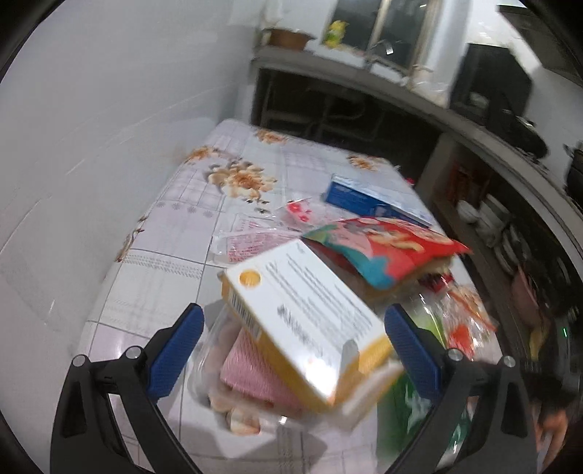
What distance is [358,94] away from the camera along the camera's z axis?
0.938 m

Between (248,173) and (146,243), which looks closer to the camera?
(146,243)

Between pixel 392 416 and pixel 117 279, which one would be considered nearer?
pixel 392 416

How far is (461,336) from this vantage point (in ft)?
0.769

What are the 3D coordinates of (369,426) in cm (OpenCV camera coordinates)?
(7.3, 16.8, 14.8)

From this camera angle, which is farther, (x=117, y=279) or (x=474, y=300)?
(x=474, y=300)

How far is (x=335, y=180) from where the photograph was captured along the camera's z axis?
14.31 inches

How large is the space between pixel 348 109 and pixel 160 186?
1233 mm

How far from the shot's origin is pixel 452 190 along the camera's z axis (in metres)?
0.862

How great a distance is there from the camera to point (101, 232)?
19.0 centimetres

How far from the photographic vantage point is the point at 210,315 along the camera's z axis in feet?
0.659

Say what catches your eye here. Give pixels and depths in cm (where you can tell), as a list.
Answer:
- red snack bag [383,252]: 17.4 cm
- white wall [91,128]
- blue box [368,199]: 36.1 cm

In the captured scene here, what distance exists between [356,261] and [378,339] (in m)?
0.064

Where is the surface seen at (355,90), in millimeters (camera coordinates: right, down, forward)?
(327, -796, 915)

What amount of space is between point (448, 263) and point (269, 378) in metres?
0.226

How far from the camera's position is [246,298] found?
0.454 feet

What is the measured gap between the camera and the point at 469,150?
76.4cm

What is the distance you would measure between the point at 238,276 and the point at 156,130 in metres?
0.295
